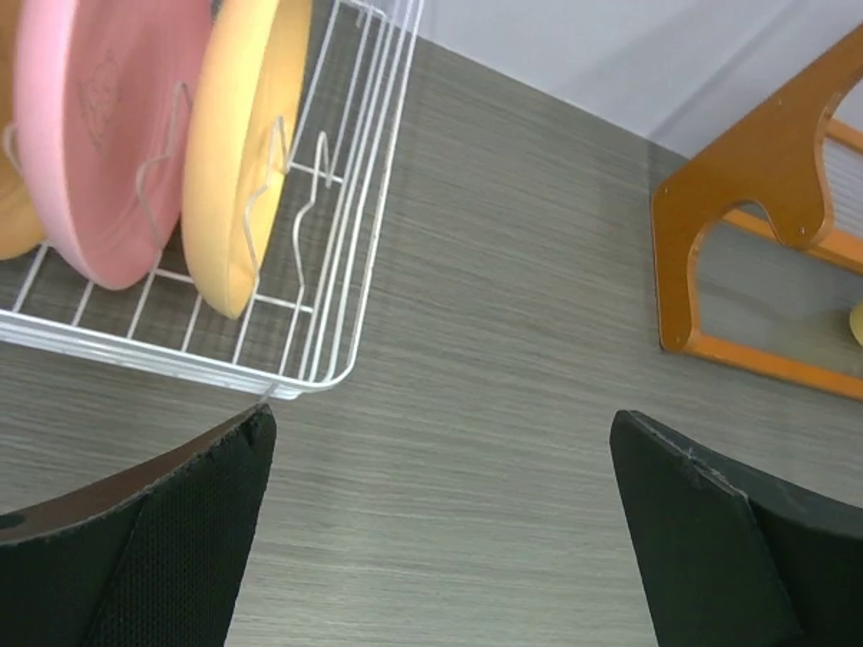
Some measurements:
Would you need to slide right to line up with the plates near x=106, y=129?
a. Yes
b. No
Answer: b. No
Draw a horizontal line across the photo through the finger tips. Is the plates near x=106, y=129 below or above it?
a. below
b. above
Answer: b. above
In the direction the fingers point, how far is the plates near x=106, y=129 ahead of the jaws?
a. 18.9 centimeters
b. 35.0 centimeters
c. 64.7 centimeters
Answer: a. 18.9 centimeters
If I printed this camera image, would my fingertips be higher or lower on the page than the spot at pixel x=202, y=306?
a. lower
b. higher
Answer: a. lower
